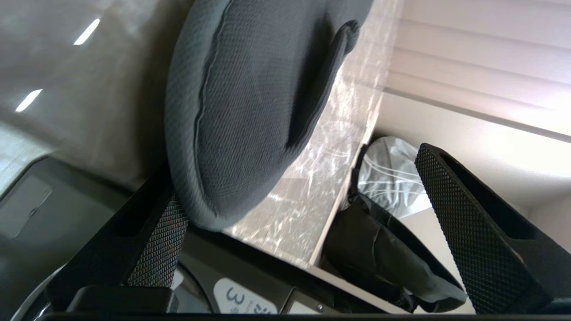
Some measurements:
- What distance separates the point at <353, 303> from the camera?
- Approximately 56.0 centimeters
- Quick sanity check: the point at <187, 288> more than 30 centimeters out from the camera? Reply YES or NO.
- YES
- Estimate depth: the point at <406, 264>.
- Approximately 62.5 centimeters
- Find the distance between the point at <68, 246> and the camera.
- Approximately 67.7 centimeters
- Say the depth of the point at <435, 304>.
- Approximately 66.2 centimeters
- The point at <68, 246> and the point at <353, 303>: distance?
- Approximately 66.7 centimeters
